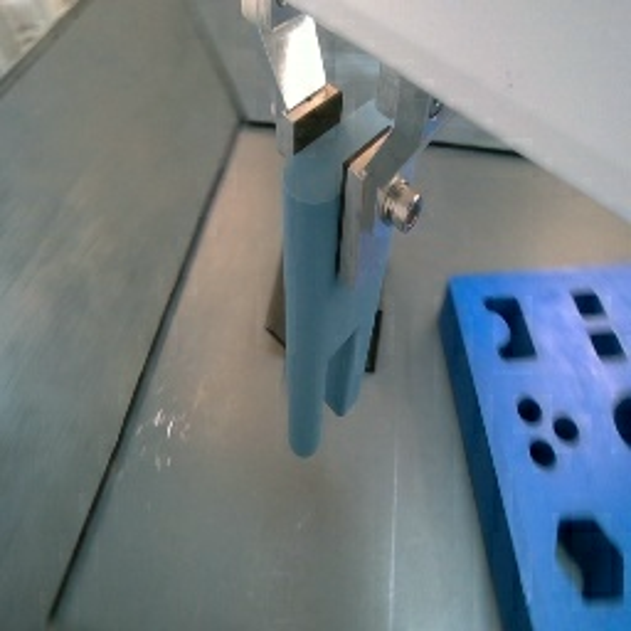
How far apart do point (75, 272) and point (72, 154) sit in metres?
0.10

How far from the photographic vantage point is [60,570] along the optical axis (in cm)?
29.6

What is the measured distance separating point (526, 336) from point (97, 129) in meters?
0.46

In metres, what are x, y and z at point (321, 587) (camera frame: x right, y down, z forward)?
(0.010, 0.155, 0.294)

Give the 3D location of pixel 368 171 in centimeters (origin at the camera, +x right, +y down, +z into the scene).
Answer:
(1.7, -3.2, 11.0)

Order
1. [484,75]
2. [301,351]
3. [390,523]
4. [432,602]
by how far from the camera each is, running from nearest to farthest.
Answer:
[484,75]
[301,351]
[432,602]
[390,523]

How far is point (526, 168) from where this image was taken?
1.662ft

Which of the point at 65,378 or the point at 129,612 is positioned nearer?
the point at 129,612

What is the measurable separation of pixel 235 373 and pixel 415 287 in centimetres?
20.5

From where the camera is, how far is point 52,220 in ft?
1.18

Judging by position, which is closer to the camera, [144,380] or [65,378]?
[65,378]

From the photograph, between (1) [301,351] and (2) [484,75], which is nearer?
(2) [484,75]

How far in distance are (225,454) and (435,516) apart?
0.18 meters

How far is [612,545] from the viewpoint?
255 mm

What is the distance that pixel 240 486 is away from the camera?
1.089 feet

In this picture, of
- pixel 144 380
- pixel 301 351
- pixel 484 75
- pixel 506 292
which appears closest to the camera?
pixel 484 75

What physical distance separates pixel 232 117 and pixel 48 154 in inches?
10.37

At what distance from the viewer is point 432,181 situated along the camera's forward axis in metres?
0.50

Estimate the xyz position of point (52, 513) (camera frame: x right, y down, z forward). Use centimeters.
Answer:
(-20.1, 11.6, 30.1)

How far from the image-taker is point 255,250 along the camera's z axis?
0.46m

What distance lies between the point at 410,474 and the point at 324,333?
0.21m

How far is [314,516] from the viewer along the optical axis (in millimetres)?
318

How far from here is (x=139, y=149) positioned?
0.44m
